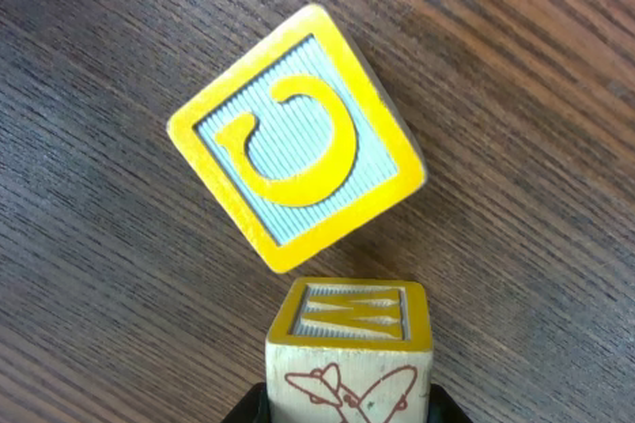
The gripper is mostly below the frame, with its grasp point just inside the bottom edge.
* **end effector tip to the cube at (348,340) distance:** 0.9 inches
